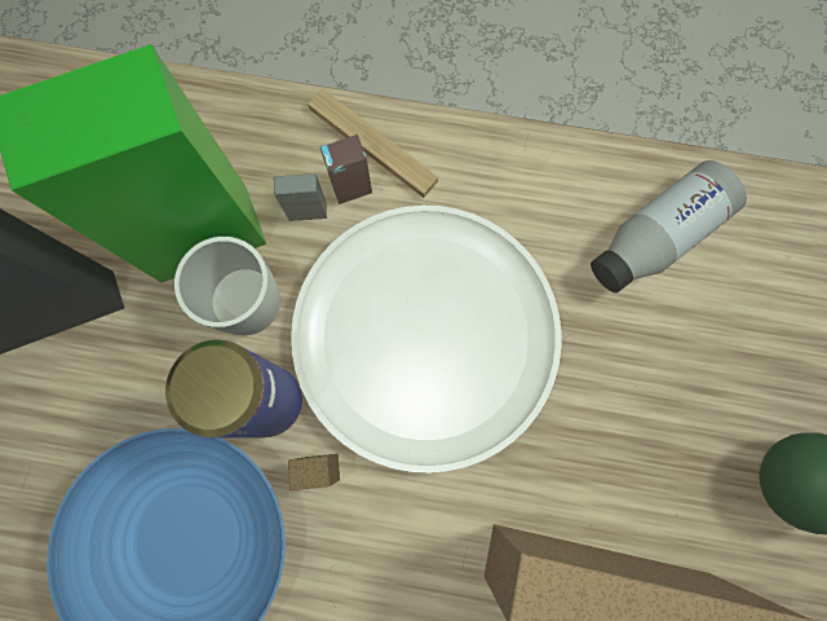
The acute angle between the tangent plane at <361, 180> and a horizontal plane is 90 degrees.
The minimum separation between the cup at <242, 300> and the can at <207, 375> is 0.8 inches.
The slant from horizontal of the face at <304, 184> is 1 degree.
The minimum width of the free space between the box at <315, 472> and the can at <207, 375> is 0.9 inches.
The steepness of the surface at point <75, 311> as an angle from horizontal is 90 degrees.
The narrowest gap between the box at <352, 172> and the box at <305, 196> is 0.3 inches.
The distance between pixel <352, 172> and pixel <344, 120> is 2.9 inches.
